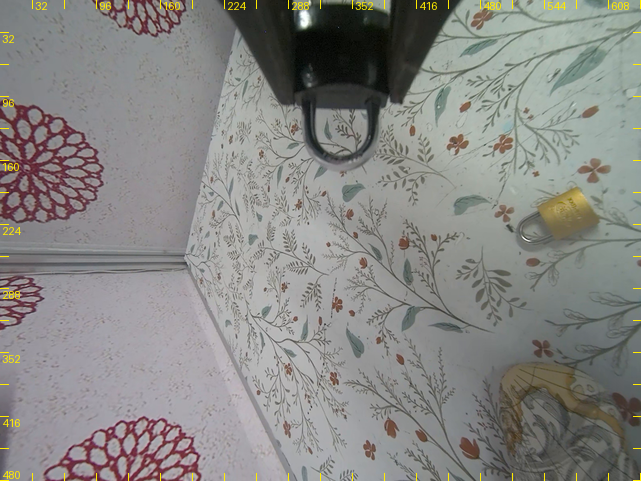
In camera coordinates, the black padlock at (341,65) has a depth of 8.0 cm.
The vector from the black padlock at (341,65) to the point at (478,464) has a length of 27.3 cm.
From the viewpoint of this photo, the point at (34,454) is 35.3 cm away.
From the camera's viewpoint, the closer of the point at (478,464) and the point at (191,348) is the point at (478,464).
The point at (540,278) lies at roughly 17.8 cm from the camera.
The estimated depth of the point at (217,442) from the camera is 42.5 cm.
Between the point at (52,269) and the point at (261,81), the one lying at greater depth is the point at (52,269).
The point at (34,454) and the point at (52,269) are 36.4 cm apart.
